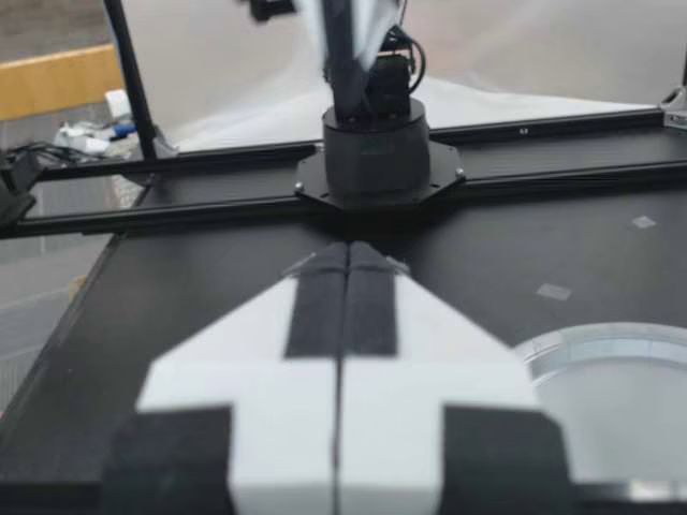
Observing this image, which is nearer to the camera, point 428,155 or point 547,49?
point 428,155

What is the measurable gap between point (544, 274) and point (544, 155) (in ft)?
1.004

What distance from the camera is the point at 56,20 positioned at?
19.319 feet

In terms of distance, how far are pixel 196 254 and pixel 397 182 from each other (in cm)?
24.6

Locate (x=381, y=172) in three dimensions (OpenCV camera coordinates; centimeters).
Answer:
(4.8, -11.0, 79.3)

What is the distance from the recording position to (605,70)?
41.12 inches

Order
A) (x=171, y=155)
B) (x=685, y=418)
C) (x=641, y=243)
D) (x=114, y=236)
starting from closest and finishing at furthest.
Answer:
1. (x=685, y=418)
2. (x=641, y=243)
3. (x=114, y=236)
4. (x=171, y=155)

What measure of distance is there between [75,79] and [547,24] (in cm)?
454.0

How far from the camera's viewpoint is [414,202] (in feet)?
2.548

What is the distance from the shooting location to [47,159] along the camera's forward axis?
1.068 metres

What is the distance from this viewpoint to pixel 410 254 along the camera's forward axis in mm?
723

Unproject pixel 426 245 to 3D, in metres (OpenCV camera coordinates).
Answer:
(0.093, -0.024, 0.737)

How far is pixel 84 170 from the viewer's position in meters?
1.032

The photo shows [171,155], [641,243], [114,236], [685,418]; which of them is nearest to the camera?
[685,418]

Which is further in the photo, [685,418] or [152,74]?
[152,74]

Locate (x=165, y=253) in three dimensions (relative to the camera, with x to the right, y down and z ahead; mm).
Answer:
(-202, -15, 792)

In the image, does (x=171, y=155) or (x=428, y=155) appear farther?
(x=171, y=155)

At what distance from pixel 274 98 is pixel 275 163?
0.657 ft

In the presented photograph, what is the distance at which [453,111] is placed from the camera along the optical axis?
1103mm

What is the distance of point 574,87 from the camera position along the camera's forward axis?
1083mm

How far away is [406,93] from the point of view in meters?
0.777

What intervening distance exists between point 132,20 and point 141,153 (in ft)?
0.640

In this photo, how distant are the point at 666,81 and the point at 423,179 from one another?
456 mm
